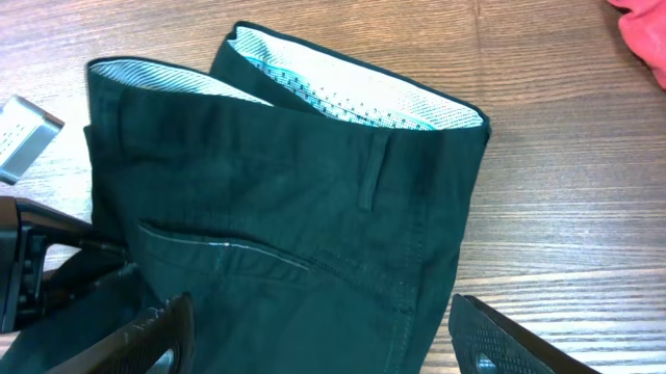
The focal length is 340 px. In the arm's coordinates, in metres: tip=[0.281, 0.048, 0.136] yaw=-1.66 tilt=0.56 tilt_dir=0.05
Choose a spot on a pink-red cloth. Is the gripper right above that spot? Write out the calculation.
Pink-red cloth: at (643, 21)
Going straight down, the gripper lands at: (348, 262)
Error right in the picture ≈ 0.199 m
Error up in the picture ≈ 0.161 m
Picture right, in the arm's axes = (cos(yaw), sin(yaw)) = (cos(-1.66), sin(-1.66)) = (-0.089, -0.996)
Picture up, in the arm's axes = (-sin(yaw), cos(yaw)) = (0.996, -0.089)
Move = error right × picture right + error up × picture up = 0.199 × (-0.089, -0.996) + 0.161 × (0.996, -0.089) = (0.143, -0.213) m
Target = tip + move = (0.281, 0.048) + (0.143, -0.213) = (0.424, -0.165) m
Distance to move = √(0.143² + (-0.213)²) = 0.257 m
Lined up (within 0.02 m)? 0.257 ≥ 0.02, so no
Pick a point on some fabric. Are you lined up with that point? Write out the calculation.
Fabric: at (285, 164)
Going straight down, the gripper lands at: (348, 262)
Error right in the picture ≈ -0.044 m
Error up in the picture ≈ 0.067 m
Picture right, in the arm's axes = (cos(yaw), sin(yaw)) = (cos(-1.66), sin(-1.66)) = (-0.089, -0.996)
Picture up, in the arm's axes = (-sin(yaw), cos(yaw)) = (0.996, -0.089)
Move = error right × picture right + error up × picture up = -0.044 × (-0.089, -0.996) + 0.067 × (0.996, -0.089) = (0.071, 0.038) m
Target = tip + move = (0.281, 0.048) + (0.071, 0.038) = (0.352, 0.086) m
Distance to move = √(0.071² + 0.038²) = 0.081 m
Lined up (within 0.02 m)? 0.081 ≥ 0.02, so no
